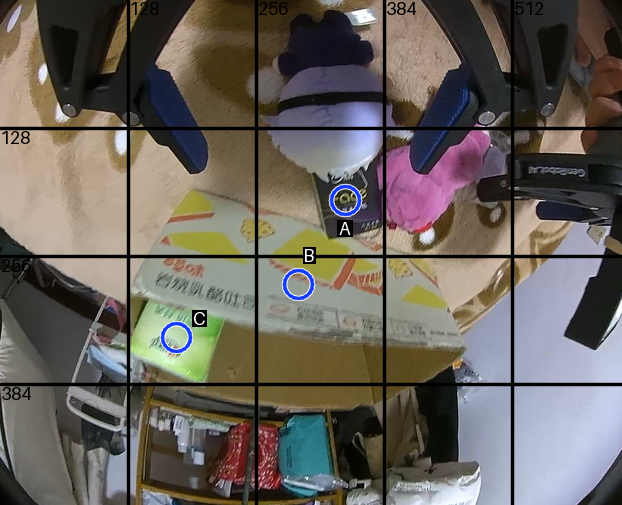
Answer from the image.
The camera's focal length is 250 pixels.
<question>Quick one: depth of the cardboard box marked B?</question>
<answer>15.1 cm</answer>
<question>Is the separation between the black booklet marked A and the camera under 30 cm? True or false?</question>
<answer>True</answer>
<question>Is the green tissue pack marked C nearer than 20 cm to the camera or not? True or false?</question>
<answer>True</answer>
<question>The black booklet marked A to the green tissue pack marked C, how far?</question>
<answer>14.4 cm</answer>
